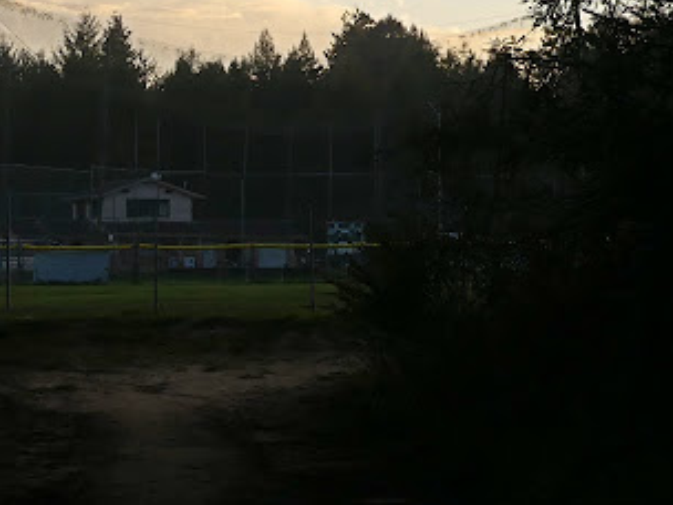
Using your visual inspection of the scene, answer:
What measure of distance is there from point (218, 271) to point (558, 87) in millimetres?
35041

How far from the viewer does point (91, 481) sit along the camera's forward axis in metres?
10.2

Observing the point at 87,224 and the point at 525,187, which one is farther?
the point at 87,224

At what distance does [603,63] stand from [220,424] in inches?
204

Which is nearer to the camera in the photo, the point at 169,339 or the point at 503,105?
the point at 503,105

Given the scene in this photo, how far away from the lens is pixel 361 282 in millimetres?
15234

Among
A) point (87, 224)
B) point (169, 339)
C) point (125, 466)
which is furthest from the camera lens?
point (87, 224)

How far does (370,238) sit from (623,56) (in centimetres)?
538

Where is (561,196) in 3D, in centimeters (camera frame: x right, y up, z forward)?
(175, 44, 1143)

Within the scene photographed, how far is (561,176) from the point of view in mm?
11877

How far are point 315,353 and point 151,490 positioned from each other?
11.9 m

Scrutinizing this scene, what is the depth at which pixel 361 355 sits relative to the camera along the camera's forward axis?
1759 cm

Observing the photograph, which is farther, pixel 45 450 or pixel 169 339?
pixel 169 339

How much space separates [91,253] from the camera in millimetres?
41819

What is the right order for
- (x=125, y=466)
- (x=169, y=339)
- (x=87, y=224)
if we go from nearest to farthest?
(x=125, y=466)
(x=169, y=339)
(x=87, y=224)

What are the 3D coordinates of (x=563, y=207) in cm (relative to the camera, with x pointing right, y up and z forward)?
(173, 35, 1118)

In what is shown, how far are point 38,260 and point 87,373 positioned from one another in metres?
23.6

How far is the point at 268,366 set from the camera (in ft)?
65.6

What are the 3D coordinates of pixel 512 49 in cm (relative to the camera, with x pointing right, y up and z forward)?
(146, 167, 1203)

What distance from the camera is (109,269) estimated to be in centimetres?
4324

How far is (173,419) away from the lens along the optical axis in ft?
46.1

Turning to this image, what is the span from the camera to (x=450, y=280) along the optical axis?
13708mm

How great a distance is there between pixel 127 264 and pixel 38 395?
31.5 m
